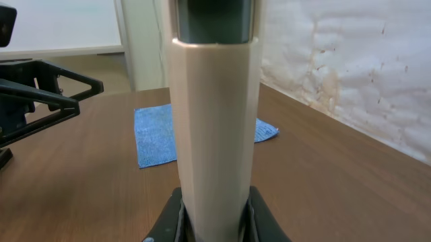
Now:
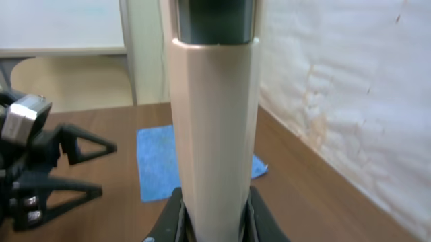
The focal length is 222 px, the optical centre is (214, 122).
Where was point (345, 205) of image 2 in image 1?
[371, 158]
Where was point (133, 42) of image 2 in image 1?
[130, 39]
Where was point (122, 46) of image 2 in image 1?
[119, 45]
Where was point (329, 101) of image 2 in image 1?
[339, 55]
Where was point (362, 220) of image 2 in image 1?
[394, 170]
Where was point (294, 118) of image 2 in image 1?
[302, 86]
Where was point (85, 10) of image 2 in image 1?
[80, 9]
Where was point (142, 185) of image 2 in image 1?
[139, 154]
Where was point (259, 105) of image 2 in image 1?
[263, 84]
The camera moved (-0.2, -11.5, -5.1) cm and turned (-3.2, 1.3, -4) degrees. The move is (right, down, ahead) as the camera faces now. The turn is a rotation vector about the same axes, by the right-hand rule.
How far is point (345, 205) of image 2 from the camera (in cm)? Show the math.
Match in image 1: (371, 158)
Lens distortion: small
Corrected for the turn = (371, 158) rotated by (3.2, -1.3, 4) degrees = (360, 155)
Shift in y = 155 - 205 = -50 px
Pixels from centre = 155 - 122 = 33 px
Depth = (focal length * move down - pixels from centre * move ahead) / shift = (222 * (-11.5) - 33 * (-5.1)) / (-50) = (-2553 - (-168.3)) / (-50) = -2384.7 / (-50) = 47.7 cm
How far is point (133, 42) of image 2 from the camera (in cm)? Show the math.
Match in image 1: (130, 39)
Lens distortion: small
Corrected for the turn = (130, 39) rotated by (3.2, -1.3, 4) degrees = (129, 18)
Shift in y = 18 - 42 = -24 px
Pixels from centre = 18 - 122 = -104 px
Depth = (focal length * move down - pixels from centre * move ahead) / shift = (222 * (-11.5) - (-104) * (-5.1)) / (-24) = (-2553 - 530.4) / (-24) = -3083.4 / (-24) = 128.5 cm
